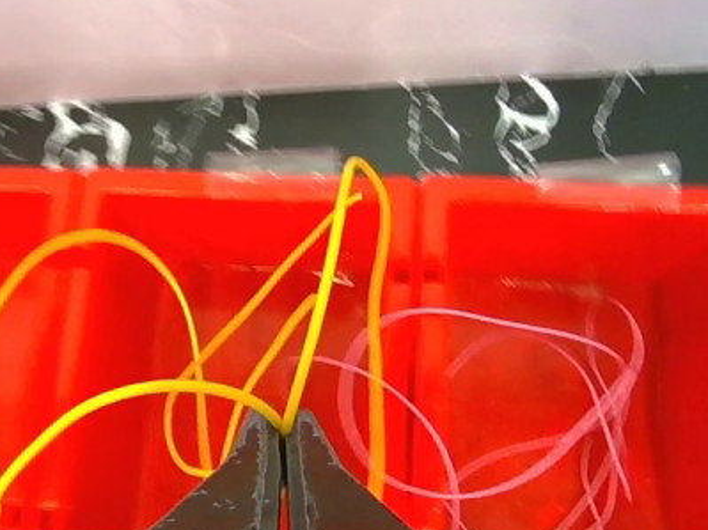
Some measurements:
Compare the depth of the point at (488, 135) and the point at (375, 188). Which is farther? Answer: point at (488, 135)
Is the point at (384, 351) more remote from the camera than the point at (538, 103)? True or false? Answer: False.
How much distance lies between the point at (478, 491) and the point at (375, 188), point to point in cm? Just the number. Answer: 13.3
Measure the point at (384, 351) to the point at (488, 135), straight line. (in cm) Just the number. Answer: 15.2
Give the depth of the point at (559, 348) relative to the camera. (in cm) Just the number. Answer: 30.2
